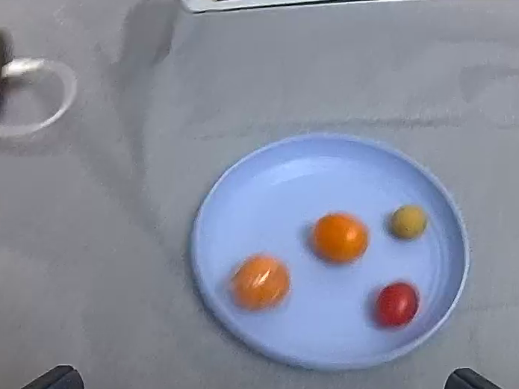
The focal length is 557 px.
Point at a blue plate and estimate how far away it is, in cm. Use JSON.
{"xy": [284, 188], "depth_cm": 44.3}
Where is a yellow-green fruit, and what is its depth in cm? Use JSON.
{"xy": [408, 221], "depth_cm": 40.8}
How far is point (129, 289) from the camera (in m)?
0.352
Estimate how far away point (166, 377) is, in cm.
32.9
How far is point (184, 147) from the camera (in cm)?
47.2
